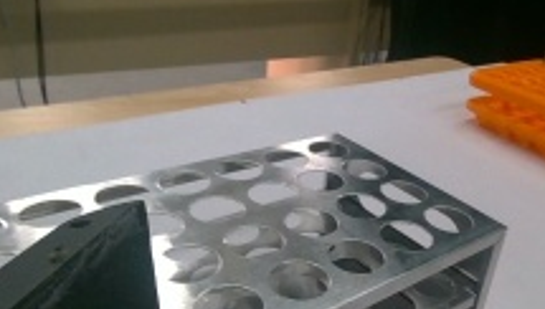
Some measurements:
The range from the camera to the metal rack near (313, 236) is 18 cm.
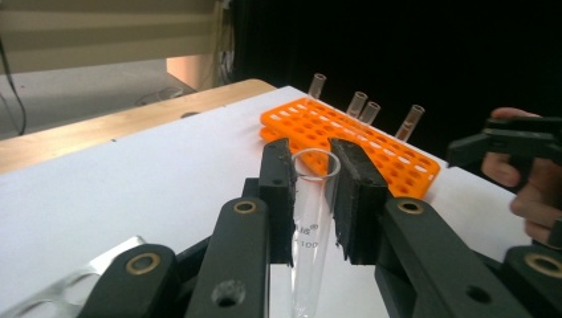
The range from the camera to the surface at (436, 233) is 6 cm.
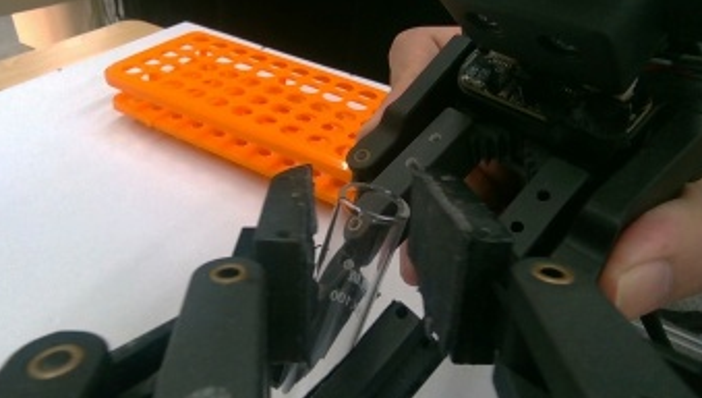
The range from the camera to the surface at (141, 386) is 6 cm.
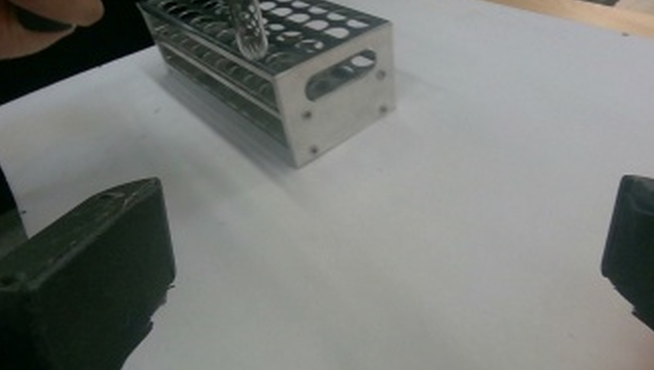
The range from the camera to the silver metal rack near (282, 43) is 31 cm.
